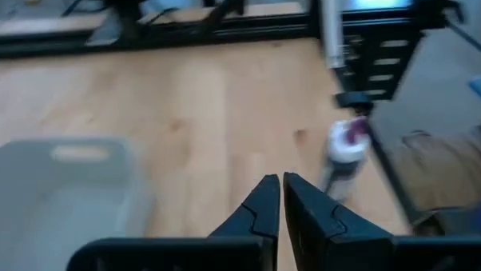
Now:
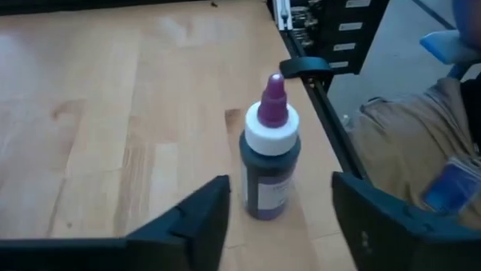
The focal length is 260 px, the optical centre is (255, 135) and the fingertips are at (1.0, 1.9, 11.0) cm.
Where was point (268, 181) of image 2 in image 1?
[343, 179]
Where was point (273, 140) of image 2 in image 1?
[348, 154]
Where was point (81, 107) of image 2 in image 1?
[189, 124]
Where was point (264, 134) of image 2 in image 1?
[343, 150]
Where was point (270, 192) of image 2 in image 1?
[342, 186]
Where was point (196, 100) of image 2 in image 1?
[270, 122]
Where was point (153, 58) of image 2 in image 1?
[234, 89]
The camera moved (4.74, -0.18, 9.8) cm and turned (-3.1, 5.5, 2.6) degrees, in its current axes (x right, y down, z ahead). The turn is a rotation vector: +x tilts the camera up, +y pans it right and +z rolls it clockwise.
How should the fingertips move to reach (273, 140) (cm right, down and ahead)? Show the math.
Match in image 1: (348, 154)
Lens distortion: small
With the camera's turn undone = (348, 154) rotated by (3.1, -5.5, -2.6) degrees = (321, 136)
Shift in x = 321 - 273 = 48 px
Pixels from centre = 321 - 255 = 66 px
Depth = (focal length × move right - pixels from centre × move ahead) / shift = (260 × 4.74 - 66 × 9.8) / 48 = (1232.4 - 646.8) / 48 = 585.6 / 48 = 12.2 cm
Right of the camera = (x - centre x) × depth / focal length = (273 - 255) × 12.2 / 260 = 0.8 cm
Down from the camera = (y - centre y) × depth / focal length = (140 - 135) × 12.2 / 260 = 0.2 cm
Offset = (right, down, depth) - fingertips = (0.8, 0.2, 12.2) - (1.0, 1.9, 11.0) = (-0.2, -1.7, 1.2) cm
Between the fingers? no
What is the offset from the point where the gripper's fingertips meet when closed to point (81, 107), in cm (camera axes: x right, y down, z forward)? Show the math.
Match in image 1: (189, 124)
Lens distortion: small
With the camera's turn undone = (189, 124) rotated by (3.1, -5.5, -2.6) degrees = (161, 113)
Shift in x = 161 - 81 = 80 px
Pixels from centre = 161 - 255 = -94 px
Depth = (focal length × move right - pixels from centre × move ahead) / shift = (260 × 4.74 - (-94) × 9.8) / 80 = (1232.4 - (-921.2)) / 80 = 2153.6 / 80 = 26.9 cm
Right of the camera ≈ -18.2 cm
Down from the camera ≈ -2.9 cm
Offset = (right, down, depth) - fingertips = (-18.2, -2.9, 26.9) - (1.0, 1.9, 11.0) = (-19.2, -4.8, 15.9) cm
Between the fingers? no
